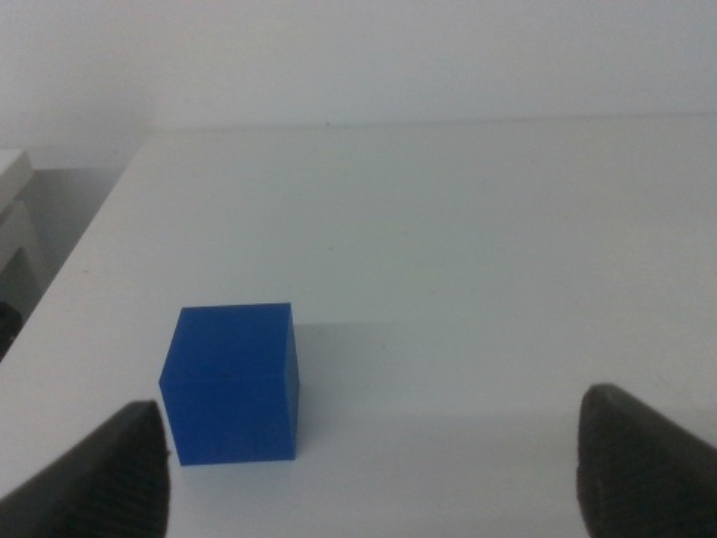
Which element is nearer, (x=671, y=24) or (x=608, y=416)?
(x=608, y=416)

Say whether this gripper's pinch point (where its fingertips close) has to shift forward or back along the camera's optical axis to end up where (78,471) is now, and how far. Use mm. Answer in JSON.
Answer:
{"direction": "back", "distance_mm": 28}

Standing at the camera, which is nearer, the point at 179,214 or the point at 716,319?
the point at 716,319

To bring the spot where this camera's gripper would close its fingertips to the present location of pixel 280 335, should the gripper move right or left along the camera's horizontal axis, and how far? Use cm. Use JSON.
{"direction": "left", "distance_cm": 3.7}

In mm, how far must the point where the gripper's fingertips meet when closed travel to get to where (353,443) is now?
192

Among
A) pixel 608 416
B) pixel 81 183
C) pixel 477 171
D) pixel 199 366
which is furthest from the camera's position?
pixel 81 183

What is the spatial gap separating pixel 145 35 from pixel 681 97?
0.470 m

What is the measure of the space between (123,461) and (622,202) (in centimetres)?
44.4

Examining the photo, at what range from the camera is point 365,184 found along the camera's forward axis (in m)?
0.519

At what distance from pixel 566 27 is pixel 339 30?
0.625 feet

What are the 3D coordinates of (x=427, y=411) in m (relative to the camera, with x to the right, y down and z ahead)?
(0.033, 0.067, 0.319)

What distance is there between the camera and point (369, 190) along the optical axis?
20.03 inches

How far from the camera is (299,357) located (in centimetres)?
35.6

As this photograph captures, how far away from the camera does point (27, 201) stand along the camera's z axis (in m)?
0.650

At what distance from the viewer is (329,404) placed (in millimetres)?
325

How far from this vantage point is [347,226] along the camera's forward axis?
46.6 cm

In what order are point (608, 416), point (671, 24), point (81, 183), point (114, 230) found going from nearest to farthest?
point (608, 416), point (114, 230), point (671, 24), point (81, 183)

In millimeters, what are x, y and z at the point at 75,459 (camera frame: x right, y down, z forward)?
(-39, 27, 95)

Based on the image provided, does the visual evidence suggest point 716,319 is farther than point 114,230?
No

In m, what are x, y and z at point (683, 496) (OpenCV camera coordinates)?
(0.040, 0.028, 0.084)

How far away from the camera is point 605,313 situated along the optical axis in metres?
0.374

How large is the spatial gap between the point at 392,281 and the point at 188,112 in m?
0.301

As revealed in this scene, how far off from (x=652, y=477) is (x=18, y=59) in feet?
2.043

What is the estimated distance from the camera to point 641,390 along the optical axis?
0.324 m

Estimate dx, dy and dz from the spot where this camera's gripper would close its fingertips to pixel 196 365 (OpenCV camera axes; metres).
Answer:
(-0.069, 0.008, 0.154)

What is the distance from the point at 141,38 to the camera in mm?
570

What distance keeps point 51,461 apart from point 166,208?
0.771 feet
